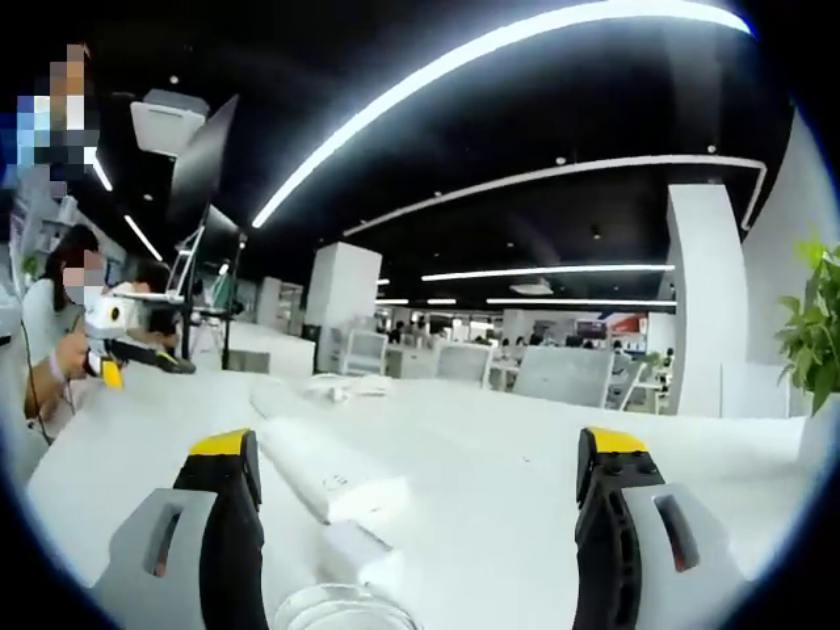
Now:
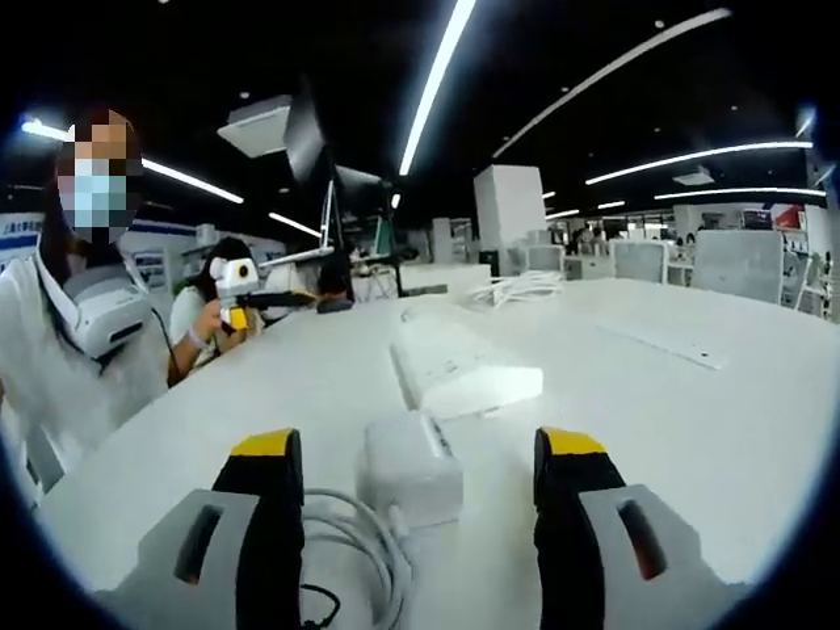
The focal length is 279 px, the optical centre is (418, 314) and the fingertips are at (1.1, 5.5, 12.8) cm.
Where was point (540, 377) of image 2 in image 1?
[404, 488]
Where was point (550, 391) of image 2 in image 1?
[412, 500]
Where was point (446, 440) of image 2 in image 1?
[377, 538]
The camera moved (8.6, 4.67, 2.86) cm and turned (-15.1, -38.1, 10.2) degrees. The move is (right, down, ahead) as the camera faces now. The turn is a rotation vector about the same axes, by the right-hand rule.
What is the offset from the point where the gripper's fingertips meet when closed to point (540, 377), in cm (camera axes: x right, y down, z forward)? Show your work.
In image 1: (404, 488)
Lens distortion: too large to triangulate
Depth ≈ 18.3 cm
Right of the camera ≈ 8.7 cm
Down from the camera ≈ 4.5 cm
Offset = (right, down, depth) − fingertips = (8.7, 4.5, 18.3) − (1.1, 5.5, 12.8) = (7.6, -1.0, 5.5) cm
Would the fingertips close on that exact spot? no
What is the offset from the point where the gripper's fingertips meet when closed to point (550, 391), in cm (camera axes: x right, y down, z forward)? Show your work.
In image 1: (412, 500)
Lens distortion: too large to triangulate
Depth ≈ 19.4 cm
Right of the camera ≈ 10.3 cm
Down from the camera ≈ 6.0 cm
Offset = (right, down, depth) − fingertips = (10.3, 6.0, 19.4) − (1.1, 5.5, 12.8) = (9.2, 0.5, 6.6) cm
Would the fingertips close on that exact spot? no
